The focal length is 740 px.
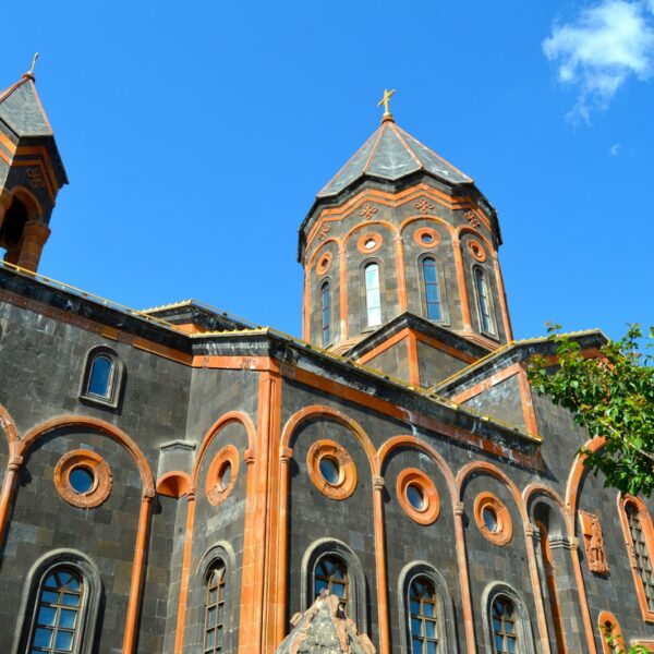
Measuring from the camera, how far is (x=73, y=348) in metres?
15.2

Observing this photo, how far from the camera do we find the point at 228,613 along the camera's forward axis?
41.2 feet

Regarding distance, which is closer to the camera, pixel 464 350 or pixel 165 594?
pixel 165 594

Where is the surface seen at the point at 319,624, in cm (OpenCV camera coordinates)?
(-9, 390, 968)

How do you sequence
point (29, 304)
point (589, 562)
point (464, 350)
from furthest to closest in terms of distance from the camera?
point (464, 350)
point (589, 562)
point (29, 304)

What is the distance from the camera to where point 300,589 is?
1284 centimetres

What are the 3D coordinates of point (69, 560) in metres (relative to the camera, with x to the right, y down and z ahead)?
(-4.64, 4.21, 13.27)

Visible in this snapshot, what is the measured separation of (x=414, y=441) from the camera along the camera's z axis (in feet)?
54.7

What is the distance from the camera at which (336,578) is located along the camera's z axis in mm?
13672

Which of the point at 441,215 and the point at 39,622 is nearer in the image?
the point at 39,622

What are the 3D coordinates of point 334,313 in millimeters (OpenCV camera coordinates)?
(252, -484, 26172)

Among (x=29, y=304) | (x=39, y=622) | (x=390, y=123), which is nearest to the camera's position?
(x=39, y=622)

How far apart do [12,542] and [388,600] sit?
22.8 feet

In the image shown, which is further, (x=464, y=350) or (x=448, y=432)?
(x=464, y=350)

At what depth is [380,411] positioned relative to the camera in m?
16.4

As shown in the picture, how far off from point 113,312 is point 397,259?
12.2 metres

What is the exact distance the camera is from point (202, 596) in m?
13.4

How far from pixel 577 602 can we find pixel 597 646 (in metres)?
1.02

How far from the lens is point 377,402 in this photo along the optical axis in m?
16.4

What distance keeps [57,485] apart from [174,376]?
3.69m

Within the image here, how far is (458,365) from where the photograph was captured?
23578 mm

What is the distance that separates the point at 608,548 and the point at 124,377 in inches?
499

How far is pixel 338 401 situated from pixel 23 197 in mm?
9669
